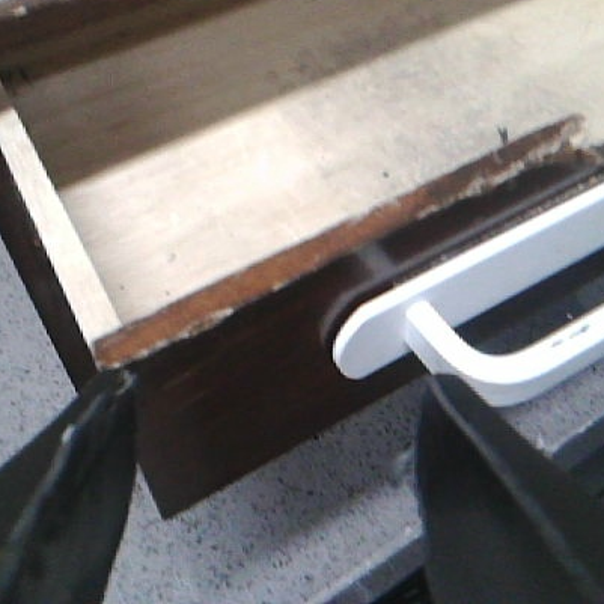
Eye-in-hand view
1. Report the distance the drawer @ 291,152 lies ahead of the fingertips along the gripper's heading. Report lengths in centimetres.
~19.9 centimetres
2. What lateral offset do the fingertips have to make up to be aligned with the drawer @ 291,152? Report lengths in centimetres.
0.9 centimetres right
